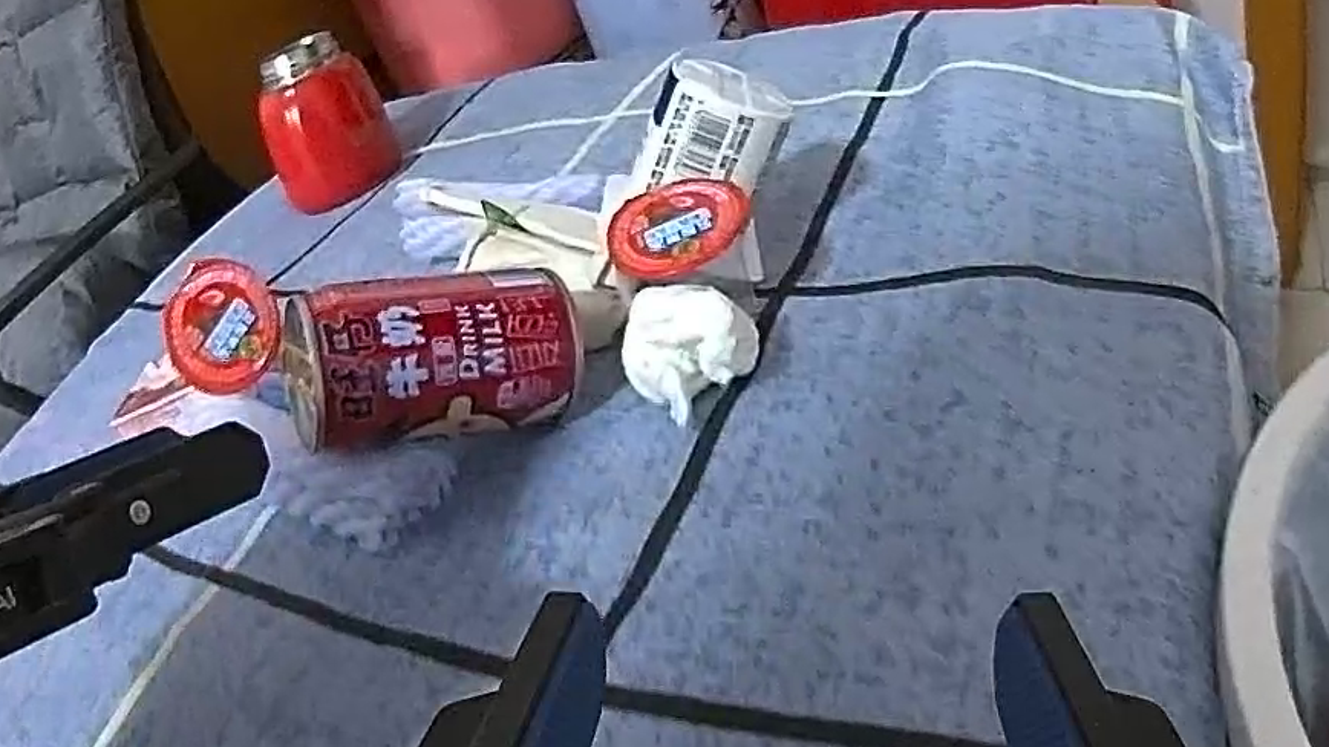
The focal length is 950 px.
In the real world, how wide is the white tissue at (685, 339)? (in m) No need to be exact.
0.04 meters
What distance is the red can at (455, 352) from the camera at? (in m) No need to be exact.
0.26 meters
